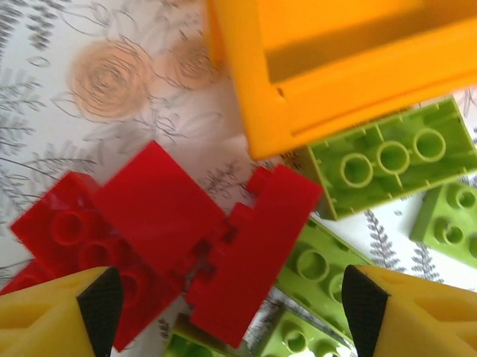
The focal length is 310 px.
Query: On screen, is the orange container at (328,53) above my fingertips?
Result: Yes.
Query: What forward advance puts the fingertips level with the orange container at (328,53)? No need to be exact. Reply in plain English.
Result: That'd be 3 in.
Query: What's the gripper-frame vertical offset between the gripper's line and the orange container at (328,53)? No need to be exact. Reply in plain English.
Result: 2 in up relative to the gripper axis.
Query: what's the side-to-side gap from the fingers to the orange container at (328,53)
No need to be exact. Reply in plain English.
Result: 2 in to the right or so.
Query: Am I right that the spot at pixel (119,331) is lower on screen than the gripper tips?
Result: Yes.
